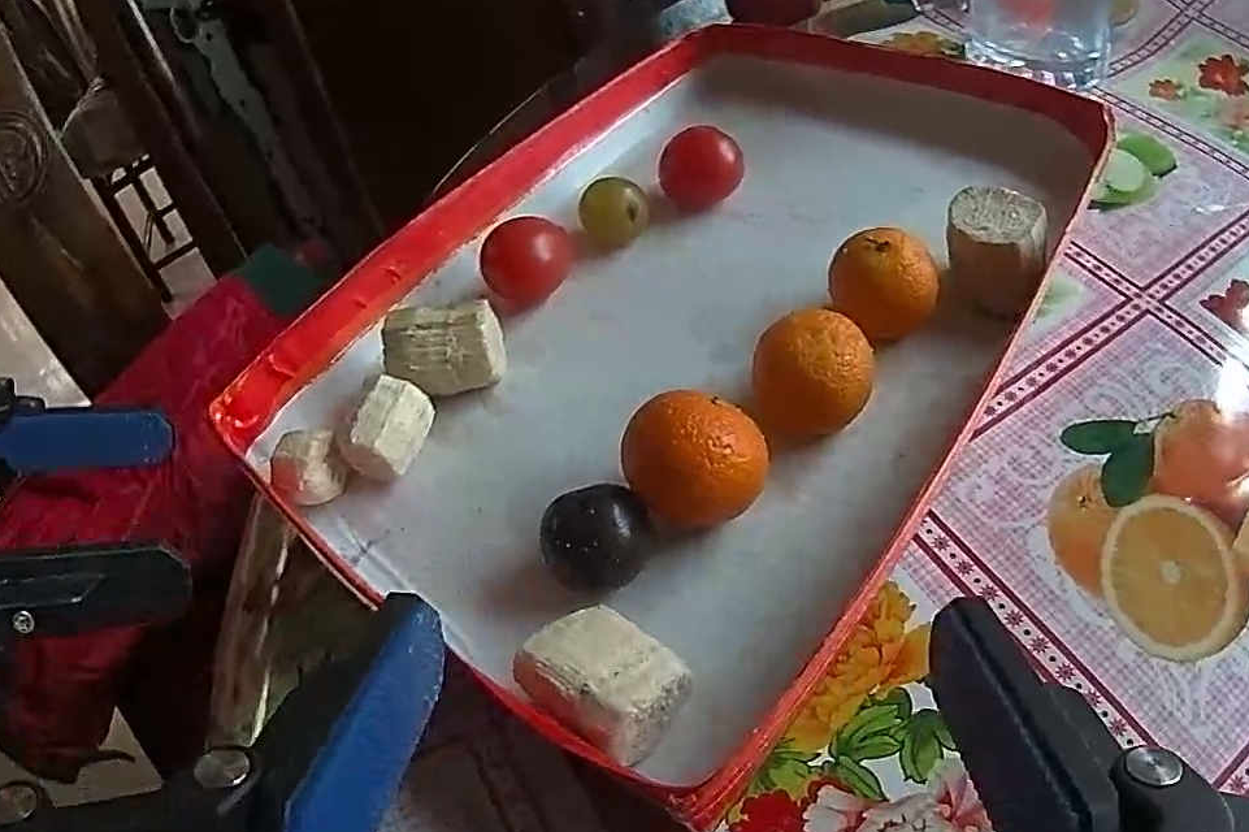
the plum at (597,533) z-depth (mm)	193
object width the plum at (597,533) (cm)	2.8
